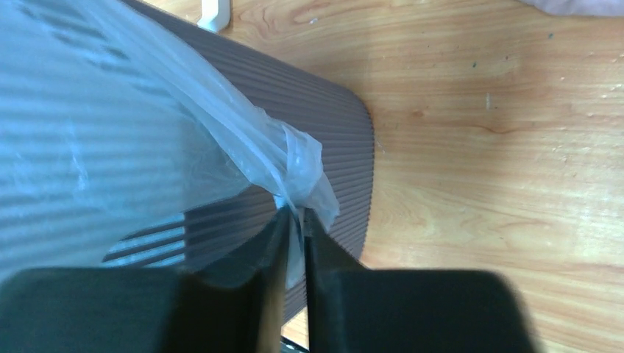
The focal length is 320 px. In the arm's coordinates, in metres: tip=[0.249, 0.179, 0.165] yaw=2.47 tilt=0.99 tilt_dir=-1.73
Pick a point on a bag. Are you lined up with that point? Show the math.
Bag: pixel (137, 141)
Going straight down, the gripper lands at: (408, 190)
Error right in the image ≈ -0.032 m
Error up in the image ≈ 0.034 m
Image right, in the arm's axes = (cos(yaw), sin(yaw)) = (cos(2.47), sin(2.47)) = (-0.783, 0.622)
Image up, in the arm's axes = (-sin(yaw), cos(yaw)) = (-0.622, -0.783)
Move = error right × image right + error up × image up = -0.032 × (-0.783, 0.622) + 0.034 × (-0.622, -0.783) = (0.004, -0.047) m
New position = tip + move = (0.249, 0.179) + (0.004, -0.047) = (0.253, 0.132) m
Distance to move = √(0.004² + (-0.047)²) = 0.047 m
Lined up (within 0.02 m)? 0.047 ≥ 0.02, so no
